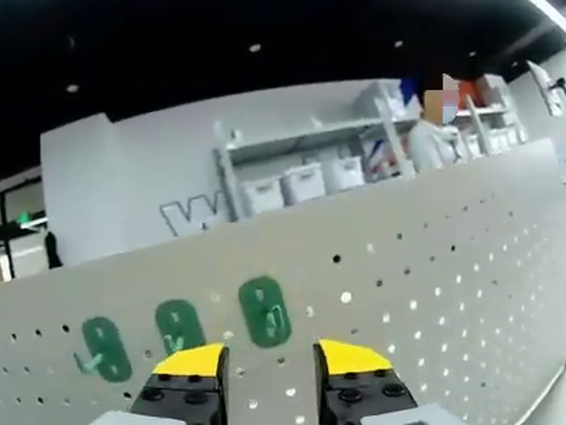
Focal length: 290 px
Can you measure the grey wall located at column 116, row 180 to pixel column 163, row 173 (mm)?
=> About 454 mm.
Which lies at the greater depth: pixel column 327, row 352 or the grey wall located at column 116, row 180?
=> The grey wall located at column 116, row 180.
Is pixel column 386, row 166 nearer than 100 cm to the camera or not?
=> No.
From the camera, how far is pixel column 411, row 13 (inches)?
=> About 85 in.
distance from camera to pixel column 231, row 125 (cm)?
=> About 278 cm.
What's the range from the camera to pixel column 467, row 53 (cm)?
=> About 299 cm.
